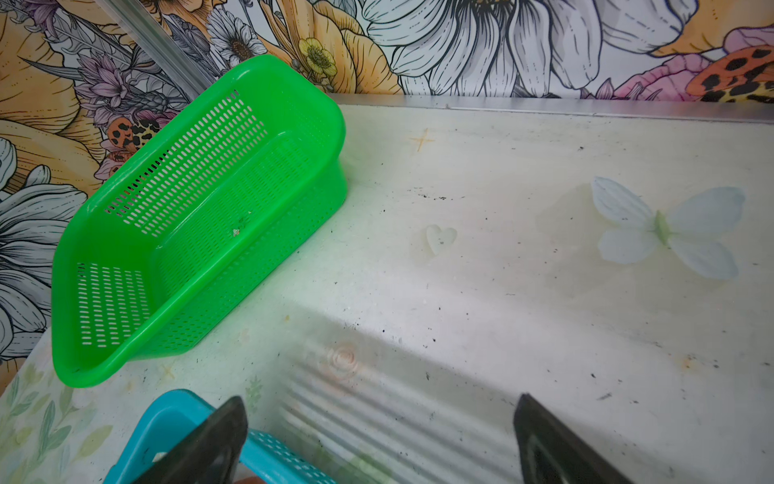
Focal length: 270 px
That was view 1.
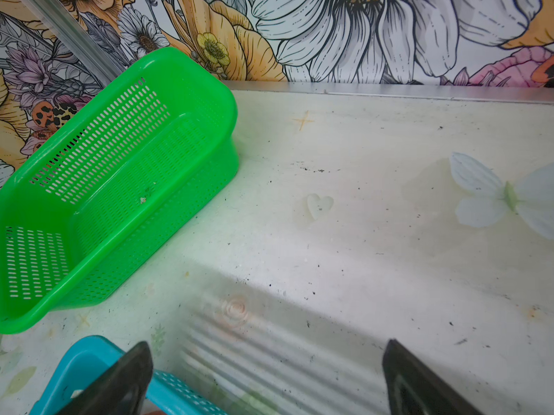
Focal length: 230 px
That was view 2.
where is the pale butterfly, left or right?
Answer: Right.
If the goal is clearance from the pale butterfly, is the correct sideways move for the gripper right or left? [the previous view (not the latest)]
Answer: Left.
